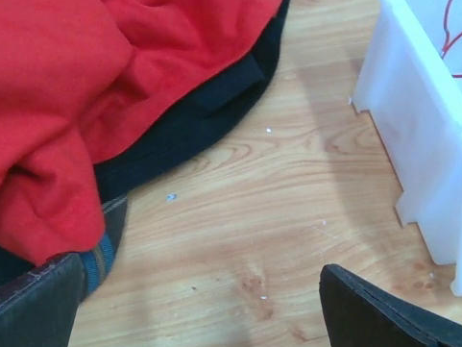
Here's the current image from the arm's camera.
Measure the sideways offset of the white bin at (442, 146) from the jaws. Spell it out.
One hundred thirteen millimetres right

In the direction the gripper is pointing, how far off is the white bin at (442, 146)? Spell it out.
Seventy-two millimetres

